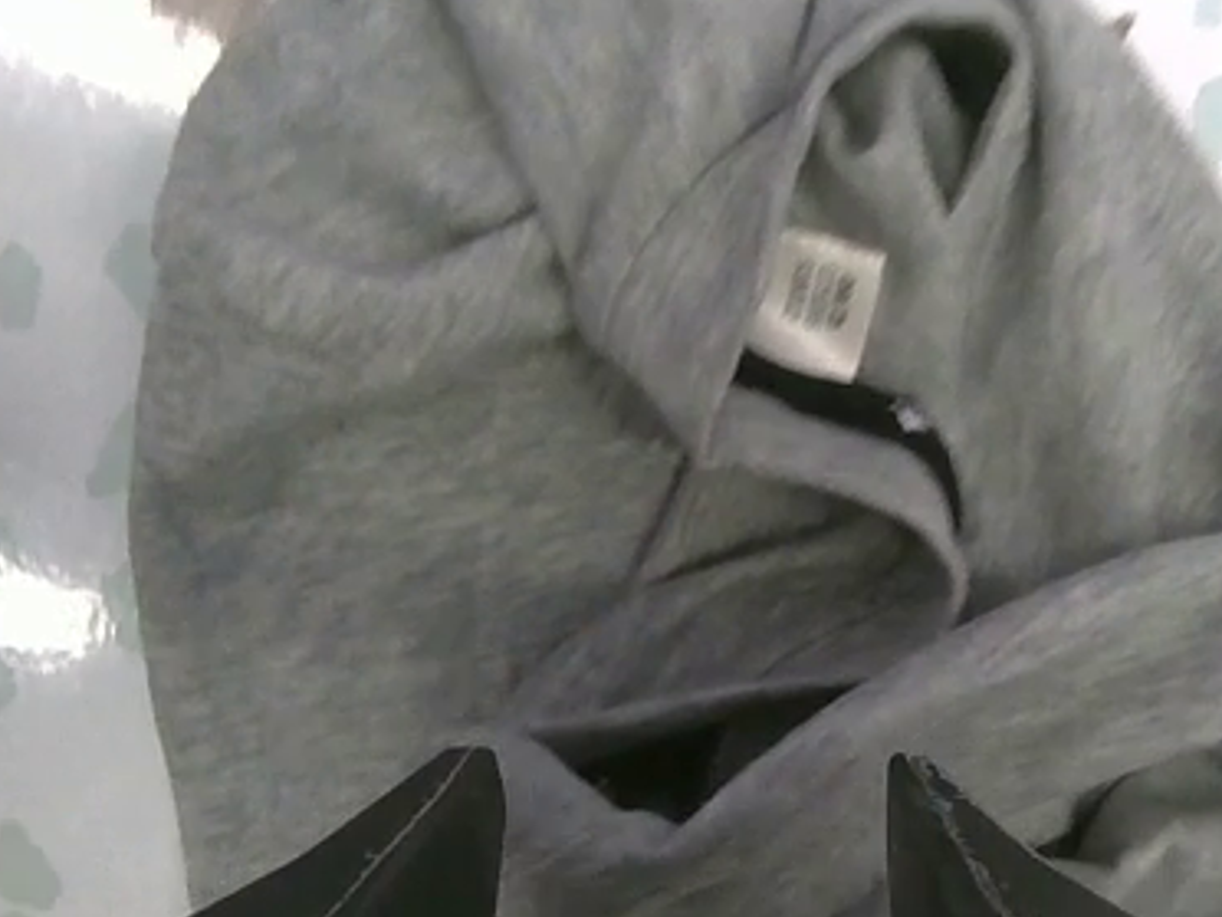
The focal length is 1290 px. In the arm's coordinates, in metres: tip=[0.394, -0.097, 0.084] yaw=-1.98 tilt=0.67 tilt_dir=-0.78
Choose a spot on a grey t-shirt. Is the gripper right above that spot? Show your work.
Grey t-shirt: at (510, 425)
Spot straight below the gripper: (594, 627)
Error right in the image: about -0.011 m
Error up in the image: about 0.033 m
Image right, in the arm's axes = (cos(yaw), sin(yaw)) = (cos(-1.98), sin(-1.98)) = (-0.398, -0.917)
Image up, in the arm's axes = (-sin(yaw), cos(yaw)) = (0.917, -0.398)
Move = error right * image right + error up * image up = -0.011 * (-0.398, -0.917) + 0.033 * (0.917, -0.398) = (0.035, -0.003) m
Goal = tip + move = (0.394, -0.097) + (0.035, -0.003) = (0.429, -0.100) m
Distance to move = sqrt(0.035^2 + (-0.003)^2) = 0.035 m
Lined up (within 0.02 m)? 0.035 >= 0.02, so no
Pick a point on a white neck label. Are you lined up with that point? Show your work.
White neck label: at (816, 294)
Spot straight below the gripper: (594, 627)
Error right in the image: about 0.034 m
Error up in the image: about 0.054 m
Image right, in the arm's axes = (cos(yaw), sin(yaw)) = (cos(-1.98), sin(-1.98)) = (-0.398, -0.917)
Image up, in the arm's axes = (-sin(yaw), cos(yaw)) = (0.917, -0.398)
Move = error right * image right + error up * image up = 0.034 * (-0.398, -0.917) + 0.054 * (0.917, -0.398) = (0.036, -0.053) m
Goal = tip + move = (0.394, -0.097) + (0.036, -0.053) = (0.430, -0.150) m
Distance to move = sqrt(0.036^2 + (-0.053)^2) = 0.064 m
Lined up (within 0.02 m)? 0.064 >= 0.02, so no
